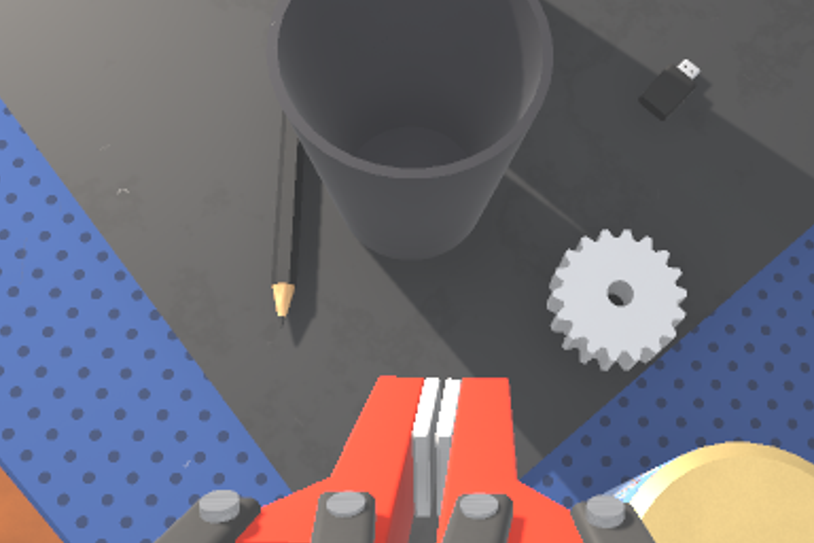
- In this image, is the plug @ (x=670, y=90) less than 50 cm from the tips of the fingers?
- yes
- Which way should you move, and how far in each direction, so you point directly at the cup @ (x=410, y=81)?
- 3.2 cm to the left, then 1.5 cm up
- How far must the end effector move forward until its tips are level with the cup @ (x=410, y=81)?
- 21.7 cm
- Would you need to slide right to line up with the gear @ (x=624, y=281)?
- yes
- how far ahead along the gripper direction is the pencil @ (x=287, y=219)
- 20.5 cm
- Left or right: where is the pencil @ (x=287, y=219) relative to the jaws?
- left
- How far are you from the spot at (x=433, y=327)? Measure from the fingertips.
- 20.9 cm
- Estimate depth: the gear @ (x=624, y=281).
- 36.3 cm
